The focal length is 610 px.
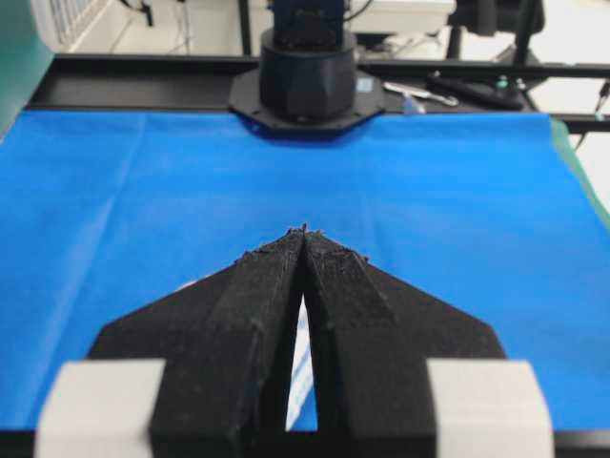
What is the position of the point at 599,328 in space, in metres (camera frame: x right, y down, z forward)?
(0.046, 0.016, 0.092)

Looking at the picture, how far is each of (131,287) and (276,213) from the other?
19.91 inches

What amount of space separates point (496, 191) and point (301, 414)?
37.5 cm

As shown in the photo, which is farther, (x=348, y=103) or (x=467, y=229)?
(x=348, y=103)

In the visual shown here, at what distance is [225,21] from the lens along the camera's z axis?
5.124ft

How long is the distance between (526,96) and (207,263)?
0.579 meters

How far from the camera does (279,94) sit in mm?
768

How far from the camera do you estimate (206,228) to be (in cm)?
61.0

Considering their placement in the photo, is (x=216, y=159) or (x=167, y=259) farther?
(x=216, y=159)

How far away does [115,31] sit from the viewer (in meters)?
3.371

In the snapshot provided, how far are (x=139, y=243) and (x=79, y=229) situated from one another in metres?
0.070

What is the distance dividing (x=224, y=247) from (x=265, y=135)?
0.226 meters

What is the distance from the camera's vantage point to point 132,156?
72.3 cm

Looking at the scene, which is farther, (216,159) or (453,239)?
(216,159)

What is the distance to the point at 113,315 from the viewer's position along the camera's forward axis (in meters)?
0.121

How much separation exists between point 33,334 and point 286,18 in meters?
0.701

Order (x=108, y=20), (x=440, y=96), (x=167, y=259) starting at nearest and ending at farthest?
(x=167, y=259) < (x=440, y=96) < (x=108, y=20)

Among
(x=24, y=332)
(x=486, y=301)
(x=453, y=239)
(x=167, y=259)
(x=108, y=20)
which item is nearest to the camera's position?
(x=24, y=332)

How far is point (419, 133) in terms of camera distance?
2.537 feet

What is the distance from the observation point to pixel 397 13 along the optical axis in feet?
4.830

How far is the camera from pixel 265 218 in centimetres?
62.7

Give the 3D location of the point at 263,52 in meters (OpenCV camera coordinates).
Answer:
(-0.039, -0.219, 0.767)

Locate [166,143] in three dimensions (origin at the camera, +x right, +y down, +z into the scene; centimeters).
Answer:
(-15.8, -10.0, 74.8)
